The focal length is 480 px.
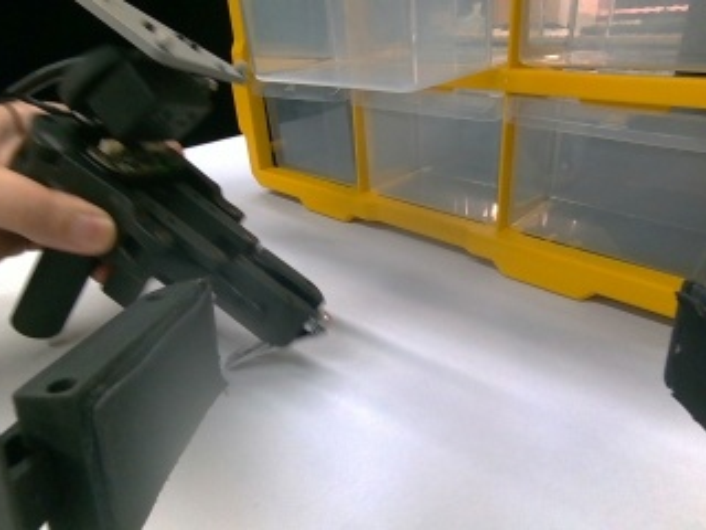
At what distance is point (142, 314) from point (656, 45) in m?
0.238

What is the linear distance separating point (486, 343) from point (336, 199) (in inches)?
7.44

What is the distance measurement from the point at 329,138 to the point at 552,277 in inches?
8.14

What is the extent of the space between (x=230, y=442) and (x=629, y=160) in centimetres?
22.7

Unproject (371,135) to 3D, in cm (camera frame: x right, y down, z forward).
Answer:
(1.4, -9.4, 34.9)

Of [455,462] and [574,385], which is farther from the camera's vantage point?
[574,385]

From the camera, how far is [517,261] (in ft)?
0.920

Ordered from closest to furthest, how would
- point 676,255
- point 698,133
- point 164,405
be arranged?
point 164,405
point 698,133
point 676,255

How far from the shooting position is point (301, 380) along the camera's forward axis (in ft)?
0.740

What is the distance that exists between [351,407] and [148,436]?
0.470 feet

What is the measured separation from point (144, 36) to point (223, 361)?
149 millimetres

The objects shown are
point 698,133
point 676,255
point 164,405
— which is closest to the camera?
point 164,405

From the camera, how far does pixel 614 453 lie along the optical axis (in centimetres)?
17.1

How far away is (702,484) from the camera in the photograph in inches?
6.13

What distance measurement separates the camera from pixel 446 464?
176 mm

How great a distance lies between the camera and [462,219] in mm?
313

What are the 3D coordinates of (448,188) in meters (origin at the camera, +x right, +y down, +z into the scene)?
(0.065, -0.051, 0.316)

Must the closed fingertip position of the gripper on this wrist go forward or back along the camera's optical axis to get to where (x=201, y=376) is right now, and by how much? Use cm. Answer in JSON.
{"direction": "back", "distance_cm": 2.3}

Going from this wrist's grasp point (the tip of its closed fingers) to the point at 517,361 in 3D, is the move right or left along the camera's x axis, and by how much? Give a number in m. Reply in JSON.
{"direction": "right", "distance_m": 0.059}

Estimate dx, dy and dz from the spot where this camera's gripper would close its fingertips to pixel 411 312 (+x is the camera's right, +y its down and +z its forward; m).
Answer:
(0.014, 0.020, 0.155)

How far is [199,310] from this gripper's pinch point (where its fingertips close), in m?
0.052

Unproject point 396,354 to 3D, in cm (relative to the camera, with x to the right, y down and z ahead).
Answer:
(2.2, 4.4, 23.6)

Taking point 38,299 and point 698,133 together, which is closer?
point 698,133

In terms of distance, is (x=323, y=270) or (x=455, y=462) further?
(x=323, y=270)

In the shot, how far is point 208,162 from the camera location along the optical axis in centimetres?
57.2

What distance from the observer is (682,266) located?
0.229m

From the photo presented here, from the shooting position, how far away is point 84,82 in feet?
0.667
